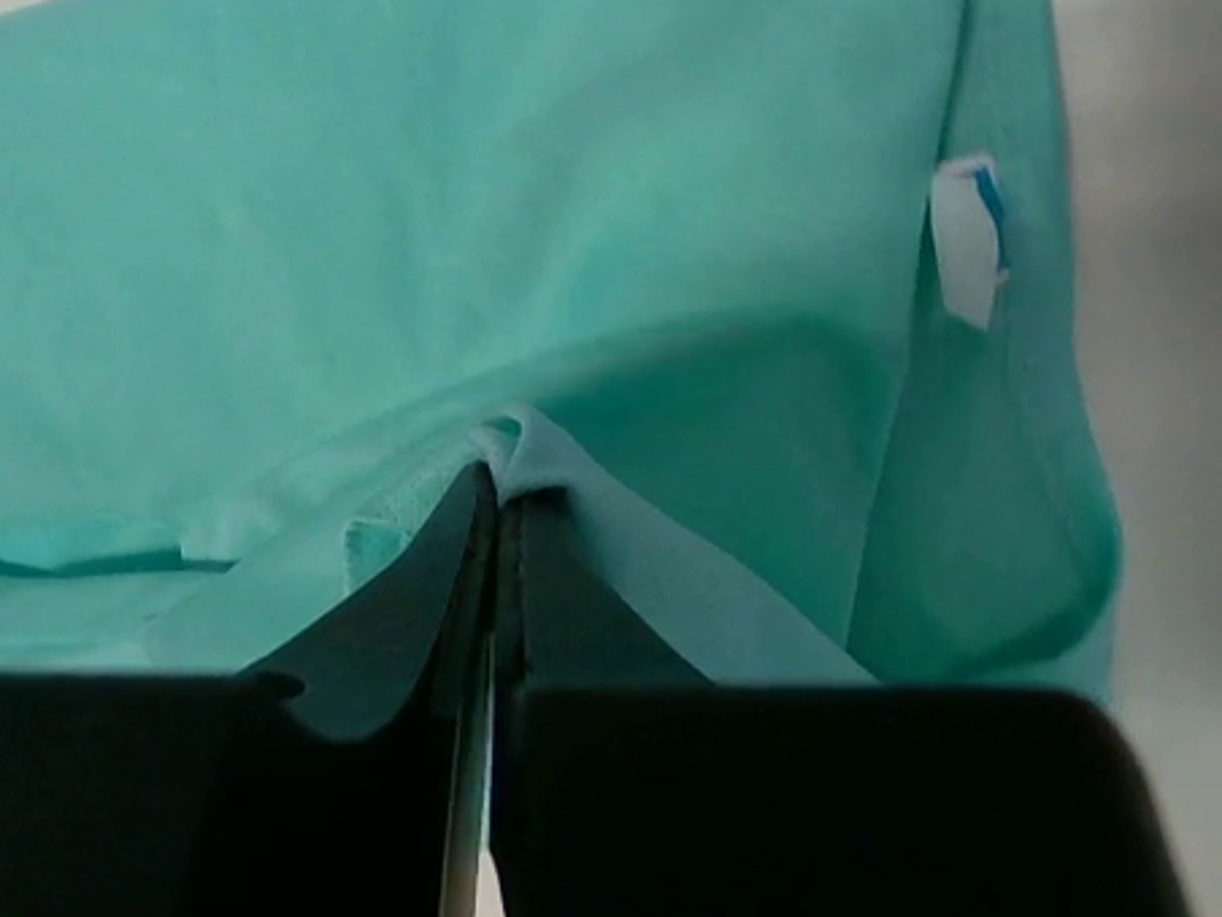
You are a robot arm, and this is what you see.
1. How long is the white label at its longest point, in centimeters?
3.3
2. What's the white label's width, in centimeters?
1.2
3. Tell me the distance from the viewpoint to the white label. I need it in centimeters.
19.7
